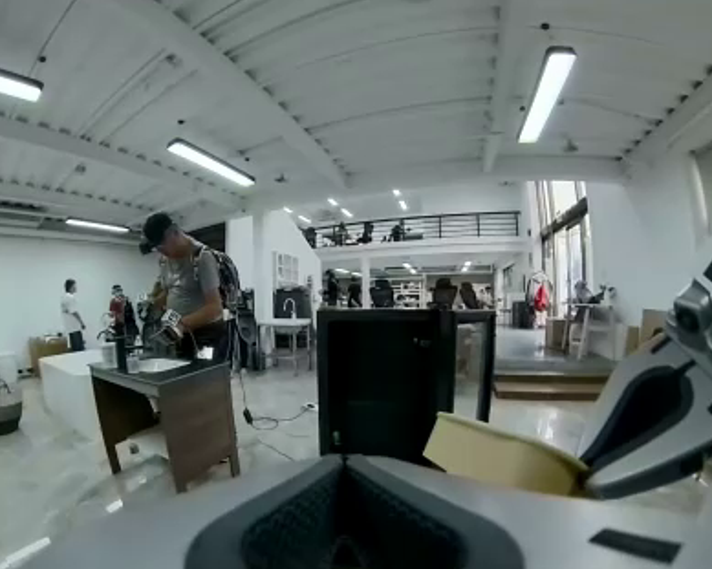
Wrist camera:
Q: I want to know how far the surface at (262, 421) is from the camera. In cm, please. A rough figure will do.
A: 213
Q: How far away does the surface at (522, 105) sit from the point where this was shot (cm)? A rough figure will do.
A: 217
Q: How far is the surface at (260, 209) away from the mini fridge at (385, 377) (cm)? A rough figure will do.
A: 397
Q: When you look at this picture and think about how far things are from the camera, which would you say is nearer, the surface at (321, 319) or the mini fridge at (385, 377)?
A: surface at (321, 319)
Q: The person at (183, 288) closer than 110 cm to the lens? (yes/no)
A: No.
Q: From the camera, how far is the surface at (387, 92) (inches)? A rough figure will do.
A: 87
